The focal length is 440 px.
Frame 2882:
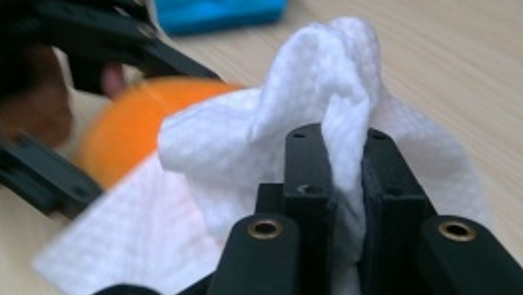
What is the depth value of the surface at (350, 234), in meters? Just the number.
0.085
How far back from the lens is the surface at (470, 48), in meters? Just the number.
0.337
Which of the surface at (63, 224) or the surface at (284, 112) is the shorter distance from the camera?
surface at (284, 112)
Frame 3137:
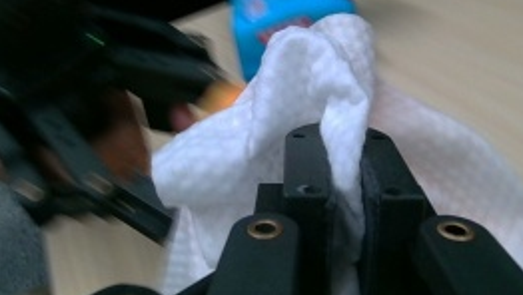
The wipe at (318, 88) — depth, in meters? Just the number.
0.095
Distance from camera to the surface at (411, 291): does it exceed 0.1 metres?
no
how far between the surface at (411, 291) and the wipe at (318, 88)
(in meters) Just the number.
0.045
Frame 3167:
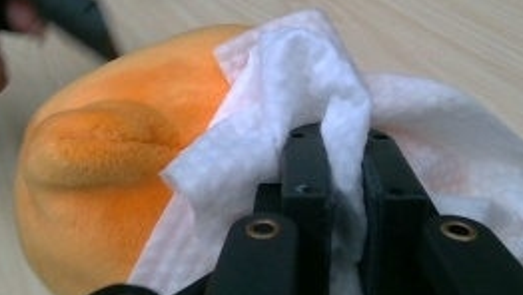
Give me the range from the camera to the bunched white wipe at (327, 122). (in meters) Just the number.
0.093
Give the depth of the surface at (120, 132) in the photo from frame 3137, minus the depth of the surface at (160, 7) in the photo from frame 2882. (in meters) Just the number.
-0.128
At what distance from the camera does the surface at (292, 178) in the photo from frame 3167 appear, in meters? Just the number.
0.077
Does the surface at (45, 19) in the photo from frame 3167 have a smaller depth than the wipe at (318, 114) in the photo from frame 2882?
no
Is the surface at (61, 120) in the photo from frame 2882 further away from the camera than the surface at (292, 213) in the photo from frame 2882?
yes
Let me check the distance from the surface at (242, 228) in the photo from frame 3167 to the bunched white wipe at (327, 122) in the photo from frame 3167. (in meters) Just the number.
0.034
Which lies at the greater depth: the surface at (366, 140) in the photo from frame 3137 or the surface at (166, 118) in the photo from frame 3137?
surface at (166, 118) in the photo from frame 3137
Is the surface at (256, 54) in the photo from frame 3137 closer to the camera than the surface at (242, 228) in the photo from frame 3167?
no
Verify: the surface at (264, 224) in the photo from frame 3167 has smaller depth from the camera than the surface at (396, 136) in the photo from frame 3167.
yes
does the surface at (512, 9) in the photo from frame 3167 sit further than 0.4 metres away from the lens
no
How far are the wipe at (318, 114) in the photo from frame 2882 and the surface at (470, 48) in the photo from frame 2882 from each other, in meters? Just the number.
0.292
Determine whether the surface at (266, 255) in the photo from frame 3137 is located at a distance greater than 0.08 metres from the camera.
no
